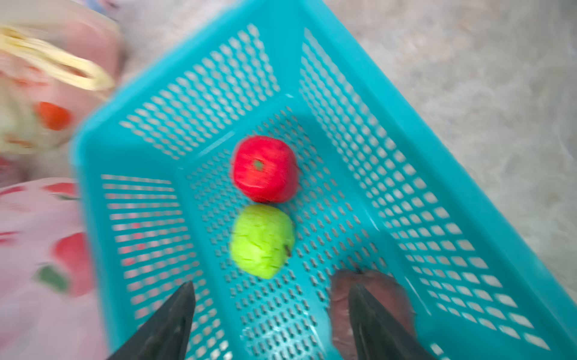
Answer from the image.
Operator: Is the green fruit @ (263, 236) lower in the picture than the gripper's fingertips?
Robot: no
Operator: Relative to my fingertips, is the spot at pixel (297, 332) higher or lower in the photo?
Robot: lower
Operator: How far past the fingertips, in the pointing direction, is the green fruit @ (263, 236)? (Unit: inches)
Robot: 3.2
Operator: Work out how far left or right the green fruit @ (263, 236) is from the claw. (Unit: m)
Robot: left by 0.014
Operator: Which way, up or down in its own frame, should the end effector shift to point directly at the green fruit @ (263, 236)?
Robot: down
